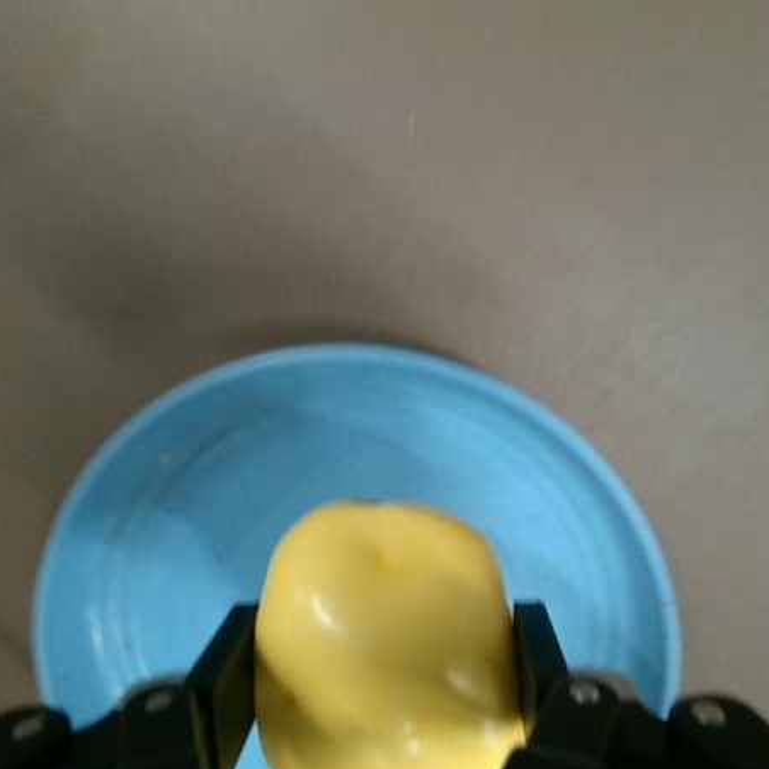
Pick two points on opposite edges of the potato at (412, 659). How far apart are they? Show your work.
True size ≈ 5.4 cm
Edges: (256, 659), (514, 659)
Apparent size = 514 − 256 = 258 px
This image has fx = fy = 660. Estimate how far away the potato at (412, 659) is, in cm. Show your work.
Depth = focal length × true size ÷ apparent size = 660 × 5.4 ÷ 258 = 13.8 cm
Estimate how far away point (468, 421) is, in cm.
19.5
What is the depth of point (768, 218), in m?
0.194
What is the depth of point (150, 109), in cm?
19.5
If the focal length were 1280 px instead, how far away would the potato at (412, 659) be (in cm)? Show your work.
Depth = focal length × true size ÷ apparent size = 1280 × 5.4 ÷ 258 = 26.8 cm
